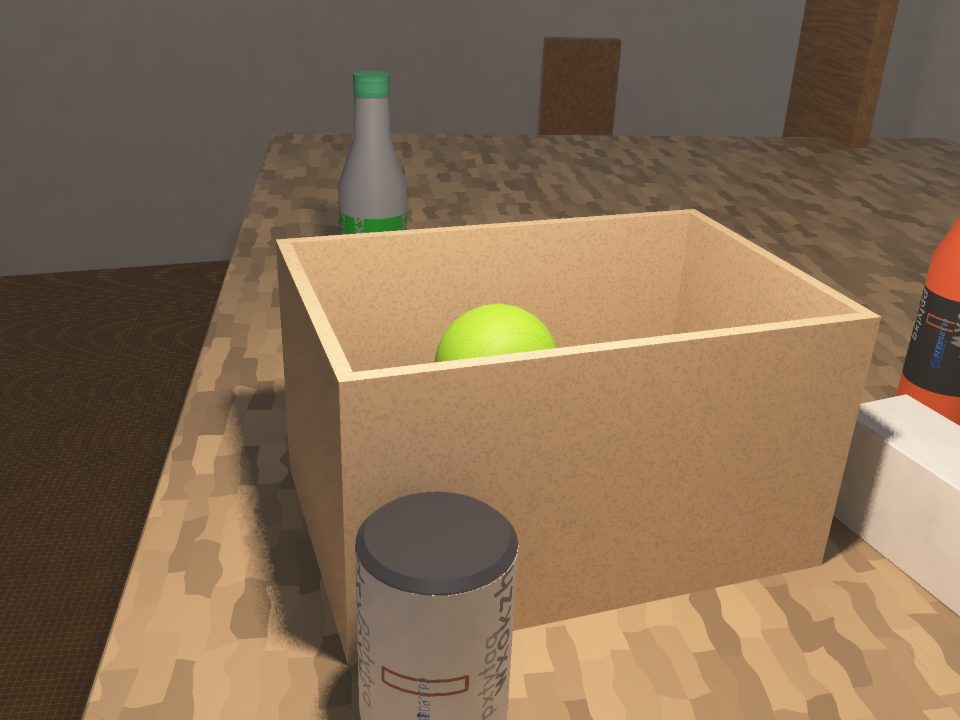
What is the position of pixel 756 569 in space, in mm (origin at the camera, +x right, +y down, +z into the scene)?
(168, 127, 580)

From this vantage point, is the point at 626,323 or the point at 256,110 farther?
the point at 256,110

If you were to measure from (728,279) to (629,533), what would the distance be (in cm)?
20.7

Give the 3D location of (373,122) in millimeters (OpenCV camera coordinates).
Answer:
(-89, -198, 798)

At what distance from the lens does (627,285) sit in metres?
0.692

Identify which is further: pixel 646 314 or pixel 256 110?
pixel 256 110

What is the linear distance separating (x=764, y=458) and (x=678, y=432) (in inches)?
2.55

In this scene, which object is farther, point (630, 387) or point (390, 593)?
point (630, 387)

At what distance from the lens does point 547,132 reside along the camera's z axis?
3.004m

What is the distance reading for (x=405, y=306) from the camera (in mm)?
641

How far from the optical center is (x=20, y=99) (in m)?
3.004

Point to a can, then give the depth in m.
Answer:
(435, 609), 0.405 m

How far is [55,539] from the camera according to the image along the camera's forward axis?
77.13 inches

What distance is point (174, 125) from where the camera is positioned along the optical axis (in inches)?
125.06

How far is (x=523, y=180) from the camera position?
136.9 cm

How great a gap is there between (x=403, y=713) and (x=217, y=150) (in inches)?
121.02

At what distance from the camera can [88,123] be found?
3.094 metres

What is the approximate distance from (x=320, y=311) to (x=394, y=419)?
0.087 meters
